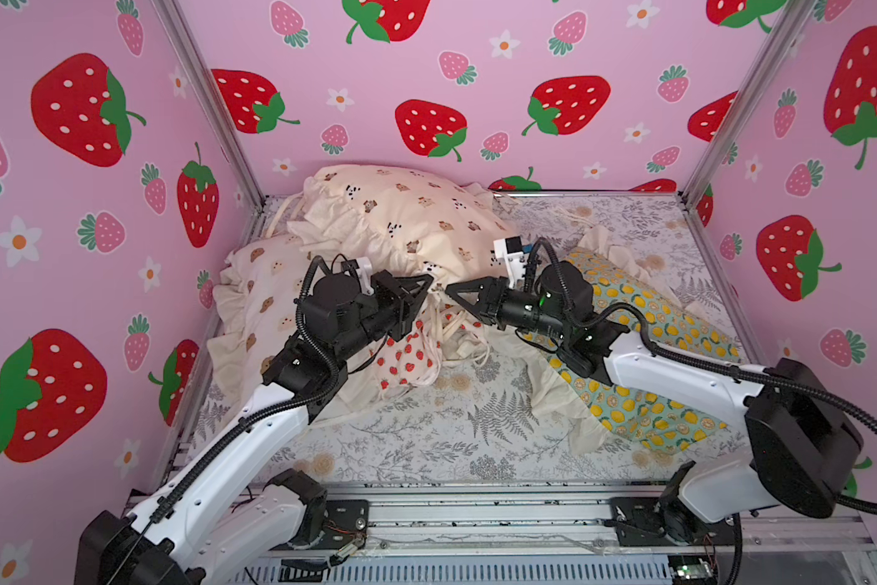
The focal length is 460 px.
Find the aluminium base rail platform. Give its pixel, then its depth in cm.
(581, 540), 74.6 cm
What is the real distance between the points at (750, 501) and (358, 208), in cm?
74.9
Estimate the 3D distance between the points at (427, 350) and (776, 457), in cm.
59.4
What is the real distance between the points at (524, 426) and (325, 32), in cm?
88.0
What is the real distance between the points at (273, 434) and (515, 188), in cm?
96.4
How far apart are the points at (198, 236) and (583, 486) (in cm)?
92.9
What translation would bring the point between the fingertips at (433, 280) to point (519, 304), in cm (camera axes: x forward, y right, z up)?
-5.5, 13.1, -3.2
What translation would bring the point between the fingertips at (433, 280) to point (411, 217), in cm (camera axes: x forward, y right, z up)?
12.0, -4.7, 10.9
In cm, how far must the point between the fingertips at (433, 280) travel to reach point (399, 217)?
17.1
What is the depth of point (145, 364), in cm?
81.5
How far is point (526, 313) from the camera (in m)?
0.680
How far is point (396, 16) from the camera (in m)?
0.919
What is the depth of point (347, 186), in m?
0.928
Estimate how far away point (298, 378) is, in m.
0.550
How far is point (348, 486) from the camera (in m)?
0.821
